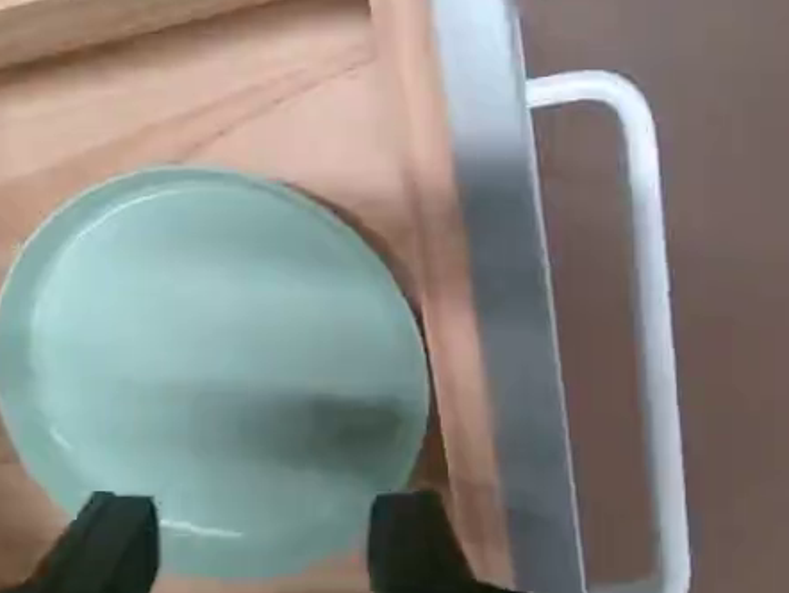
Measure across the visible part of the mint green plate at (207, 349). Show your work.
True size ≈ 19.4 cm
Opposite edges: (20, 255), (404, 483)
Size in the image = sqrt((404 - 20)^2 + (483 - 255)^2) = 447 px
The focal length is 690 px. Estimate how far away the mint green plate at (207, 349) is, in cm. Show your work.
Distance = focal length * true size / size in the image = 690 * 19.4 / 447 = 29.9 cm
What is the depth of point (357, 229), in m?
0.28
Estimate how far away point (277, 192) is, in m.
0.28
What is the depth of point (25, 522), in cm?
36.0
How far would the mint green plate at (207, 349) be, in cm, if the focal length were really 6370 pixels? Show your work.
Distance = focal length * true size / size in the image = 6370 * 19.4 / 447 = 276.5 cm
